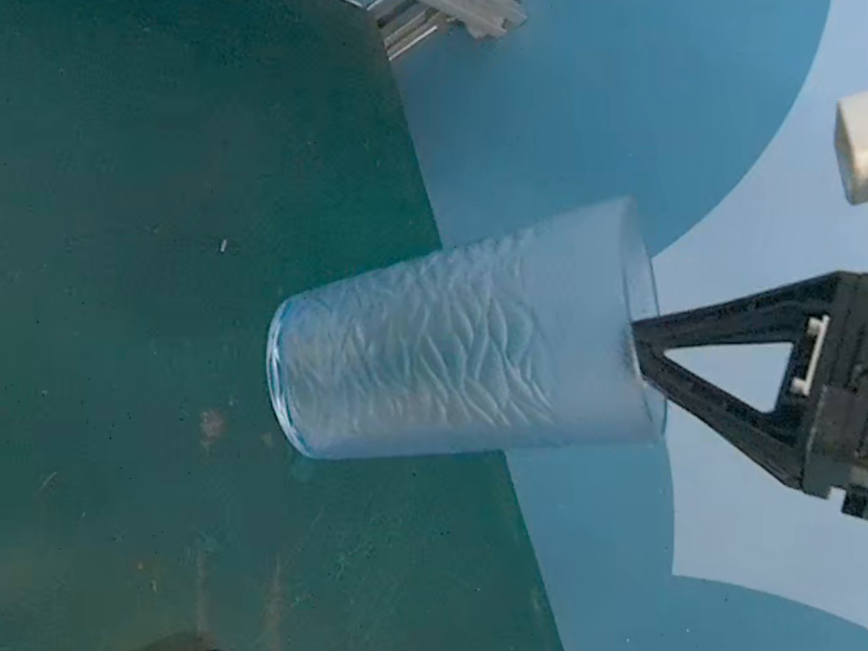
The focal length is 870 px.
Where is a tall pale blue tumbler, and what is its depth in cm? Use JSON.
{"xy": [475, 346], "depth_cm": 32.9}
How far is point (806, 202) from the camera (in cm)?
59.4
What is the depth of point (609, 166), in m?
0.665
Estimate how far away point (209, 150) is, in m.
0.488
